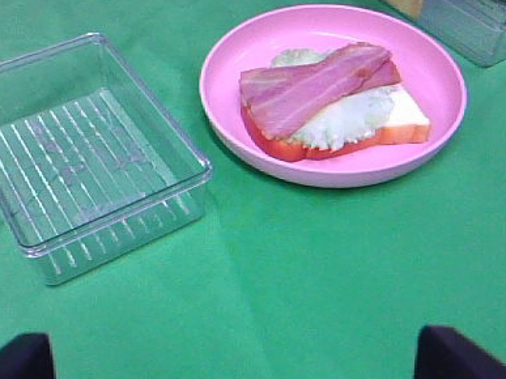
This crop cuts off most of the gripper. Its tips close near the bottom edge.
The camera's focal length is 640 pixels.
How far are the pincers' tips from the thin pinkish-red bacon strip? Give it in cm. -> 40.6
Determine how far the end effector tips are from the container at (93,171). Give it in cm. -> 39.6
